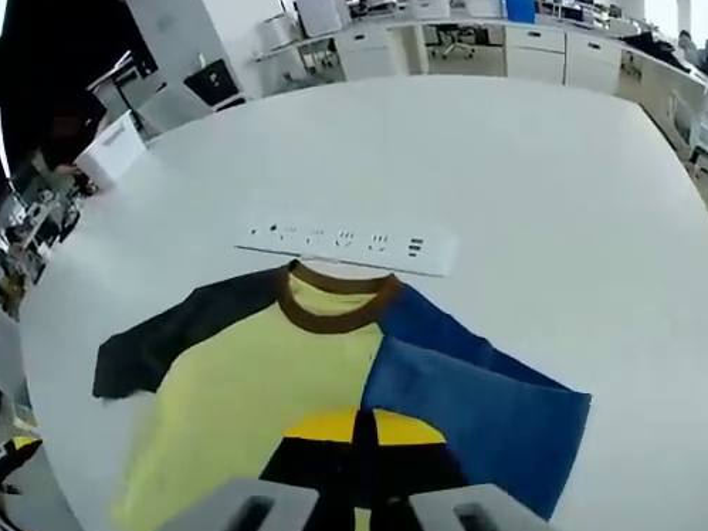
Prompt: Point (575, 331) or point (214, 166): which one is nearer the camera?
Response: Point (575, 331)

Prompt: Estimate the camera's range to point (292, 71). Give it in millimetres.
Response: 2454 millimeters

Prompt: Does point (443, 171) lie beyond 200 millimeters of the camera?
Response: Yes

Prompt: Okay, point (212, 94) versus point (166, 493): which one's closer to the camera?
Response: Point (166, 493)

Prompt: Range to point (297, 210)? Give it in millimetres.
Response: 419 millimeters

